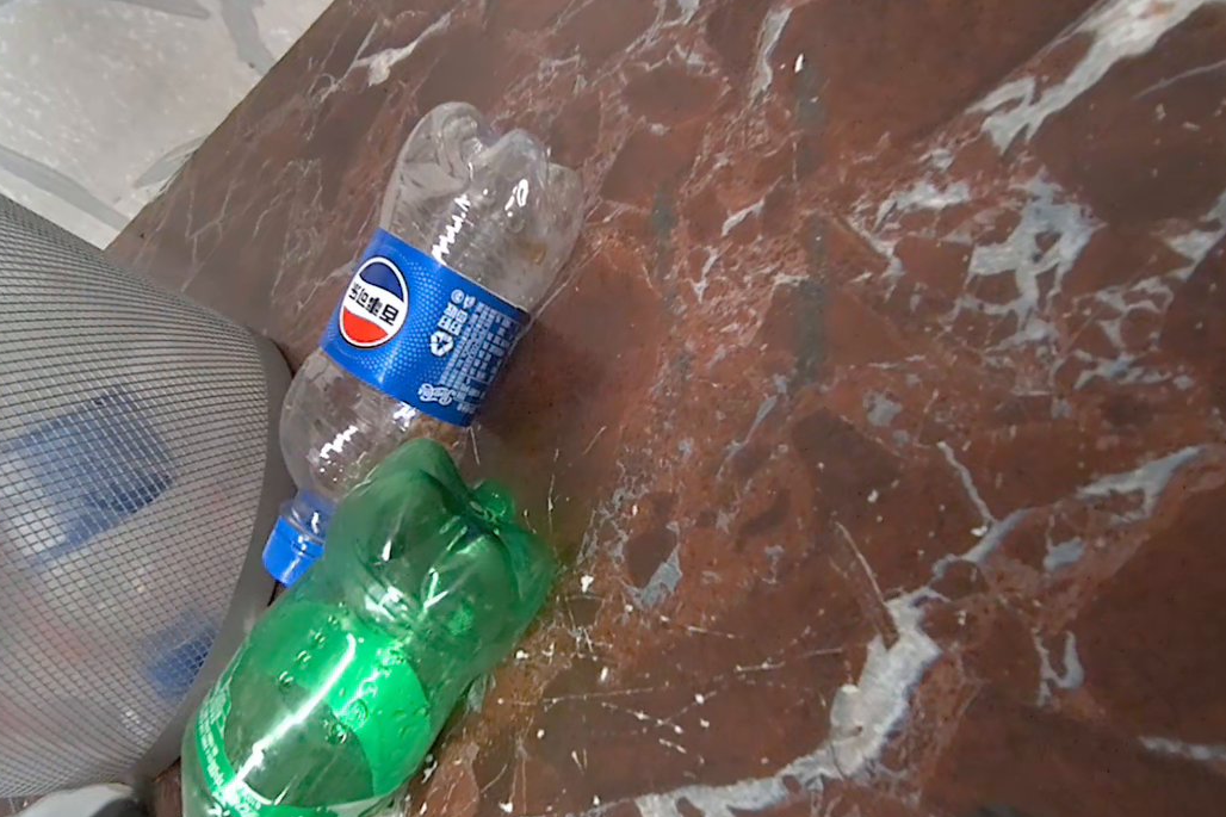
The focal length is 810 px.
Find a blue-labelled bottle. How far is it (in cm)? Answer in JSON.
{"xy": [460, 260], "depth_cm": 24.2}
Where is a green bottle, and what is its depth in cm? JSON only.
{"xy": [317, 722], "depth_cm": 21.2}
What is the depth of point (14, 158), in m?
0.609
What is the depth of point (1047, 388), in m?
0.172
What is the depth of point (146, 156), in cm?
61.9
